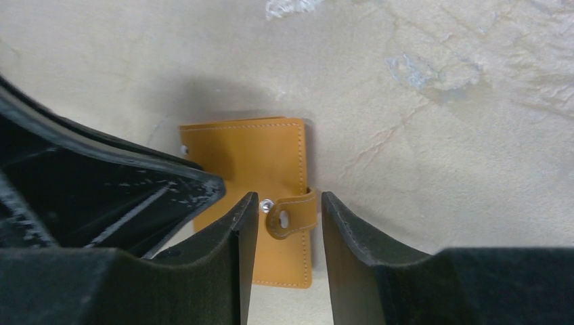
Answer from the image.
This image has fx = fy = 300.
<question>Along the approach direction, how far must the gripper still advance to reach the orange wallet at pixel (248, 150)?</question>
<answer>Approx. 36 mm</answer>
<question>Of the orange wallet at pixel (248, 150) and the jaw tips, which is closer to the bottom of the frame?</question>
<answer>The jaw tips</answer>
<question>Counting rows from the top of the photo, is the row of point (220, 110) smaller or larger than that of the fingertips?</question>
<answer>Smaller</answer>
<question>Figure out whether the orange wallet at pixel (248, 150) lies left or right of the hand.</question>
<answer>Left</answer>
